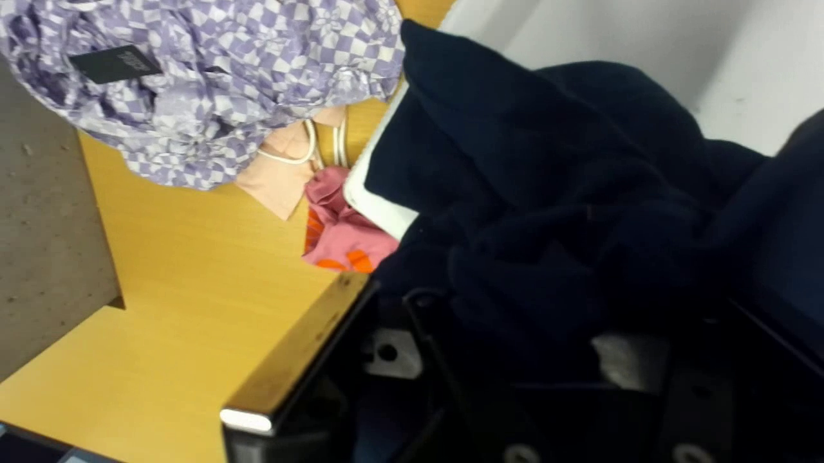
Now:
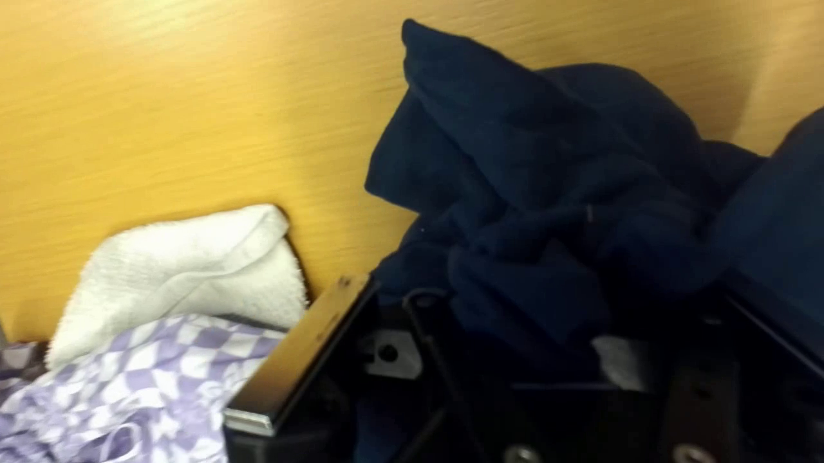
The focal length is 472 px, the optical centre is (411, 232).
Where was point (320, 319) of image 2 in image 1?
on the gripper
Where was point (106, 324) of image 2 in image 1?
out of view
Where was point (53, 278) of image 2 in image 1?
out of view
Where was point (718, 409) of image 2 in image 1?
on the gripper
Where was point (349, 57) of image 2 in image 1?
out of view
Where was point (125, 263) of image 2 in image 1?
out of view
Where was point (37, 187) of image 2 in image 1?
out of view
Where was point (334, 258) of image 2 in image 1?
out of view
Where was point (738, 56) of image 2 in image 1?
out of view
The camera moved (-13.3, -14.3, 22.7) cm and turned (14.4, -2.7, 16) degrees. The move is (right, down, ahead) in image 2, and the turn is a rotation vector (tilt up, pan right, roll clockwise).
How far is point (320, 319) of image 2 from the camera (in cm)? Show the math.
Same point in image 1: it moves with the camera, so can't triangulate
Estimated depth: about 10.4 cm
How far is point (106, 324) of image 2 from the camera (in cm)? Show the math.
Same point in image 1: out of view, so can't triangulate
Estimated depth: about 28.2 cm
